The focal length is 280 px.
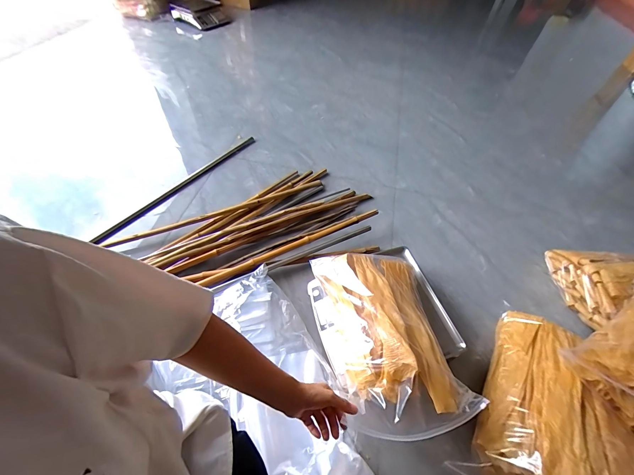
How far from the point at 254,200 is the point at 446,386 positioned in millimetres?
818

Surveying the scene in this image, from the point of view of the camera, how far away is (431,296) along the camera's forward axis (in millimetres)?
787

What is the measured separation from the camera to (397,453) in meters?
0.652

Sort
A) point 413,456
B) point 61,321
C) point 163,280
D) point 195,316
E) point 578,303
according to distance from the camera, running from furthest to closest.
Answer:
point 578,303 > point 413,456 > point 195,316 > point 163,280 > point 61,321

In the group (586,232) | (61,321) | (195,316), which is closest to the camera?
(61,321)

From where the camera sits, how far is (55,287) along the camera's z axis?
16.8 cm

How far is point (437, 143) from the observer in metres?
1.339

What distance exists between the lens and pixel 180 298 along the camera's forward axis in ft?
1.057

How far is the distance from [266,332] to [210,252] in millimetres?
313

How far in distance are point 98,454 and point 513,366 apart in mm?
804

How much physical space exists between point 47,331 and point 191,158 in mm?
1329

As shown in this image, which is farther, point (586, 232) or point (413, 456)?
point (586, 232)

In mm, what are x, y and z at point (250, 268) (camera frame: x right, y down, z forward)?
(-203, 96, 860)

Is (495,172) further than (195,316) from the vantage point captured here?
Yes

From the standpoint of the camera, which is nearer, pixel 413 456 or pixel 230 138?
pixel 413 456

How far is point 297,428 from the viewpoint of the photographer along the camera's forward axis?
71.8 centimetres

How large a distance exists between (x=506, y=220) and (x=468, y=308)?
0.435 m

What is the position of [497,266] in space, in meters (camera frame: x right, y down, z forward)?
(0.631, 0.100, 0.983)

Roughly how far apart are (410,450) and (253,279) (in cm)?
57.7

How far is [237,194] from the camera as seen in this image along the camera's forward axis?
3.681 feet

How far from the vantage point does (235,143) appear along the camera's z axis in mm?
1256

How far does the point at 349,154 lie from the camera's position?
1288 millimetres

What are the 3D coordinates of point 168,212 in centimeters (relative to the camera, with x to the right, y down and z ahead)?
(-54.9, -9.4, 103.8)
